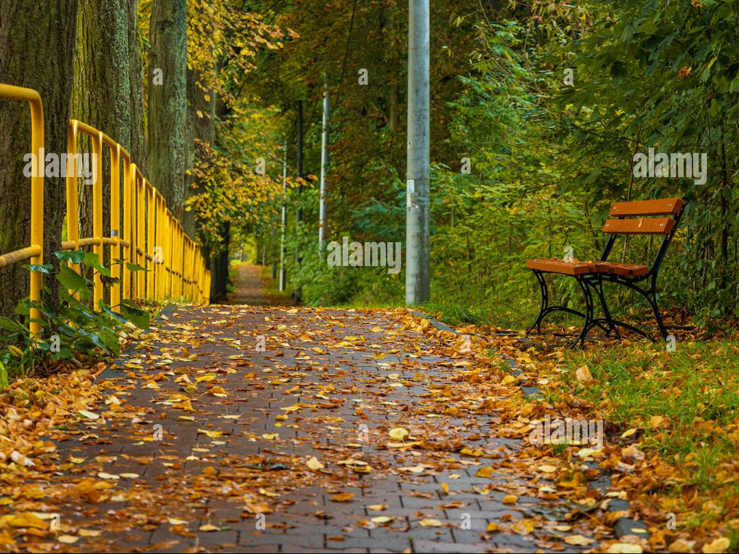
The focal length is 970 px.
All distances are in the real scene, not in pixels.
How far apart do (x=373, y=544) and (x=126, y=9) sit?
31.3ft

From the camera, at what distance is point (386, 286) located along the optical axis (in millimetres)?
21111

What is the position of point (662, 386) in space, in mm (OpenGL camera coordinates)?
(1948, -732, -6457)

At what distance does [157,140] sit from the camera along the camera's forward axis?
56.7 ft

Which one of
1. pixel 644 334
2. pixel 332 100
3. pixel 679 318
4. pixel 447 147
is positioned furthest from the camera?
pixel 332 100

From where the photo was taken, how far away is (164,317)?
410 inches

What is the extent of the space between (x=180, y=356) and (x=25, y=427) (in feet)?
9.14

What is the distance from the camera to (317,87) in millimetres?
25985

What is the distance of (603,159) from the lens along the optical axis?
1134 cm

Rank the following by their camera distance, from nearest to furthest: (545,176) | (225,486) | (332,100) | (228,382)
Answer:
1. (225,486)
2. (228,382)
3. (545,176)
4. (332,100)

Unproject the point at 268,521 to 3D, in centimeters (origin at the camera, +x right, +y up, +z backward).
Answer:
(-43, -104, -410)

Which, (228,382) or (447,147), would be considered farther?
(447,147)

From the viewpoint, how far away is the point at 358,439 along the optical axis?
5.55 metres

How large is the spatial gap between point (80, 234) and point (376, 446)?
6.02m

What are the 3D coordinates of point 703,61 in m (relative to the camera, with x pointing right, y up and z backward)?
(2.96, 1.92, -8.64)

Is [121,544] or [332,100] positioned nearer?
[121,544]

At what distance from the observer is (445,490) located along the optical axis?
15.2 ft

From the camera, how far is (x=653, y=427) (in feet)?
17.9

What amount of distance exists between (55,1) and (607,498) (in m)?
5.00

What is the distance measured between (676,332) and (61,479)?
7.00m

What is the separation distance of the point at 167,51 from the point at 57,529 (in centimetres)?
1416

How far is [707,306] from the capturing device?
10.3 m

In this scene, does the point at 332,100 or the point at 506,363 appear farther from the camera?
the point at 332,100
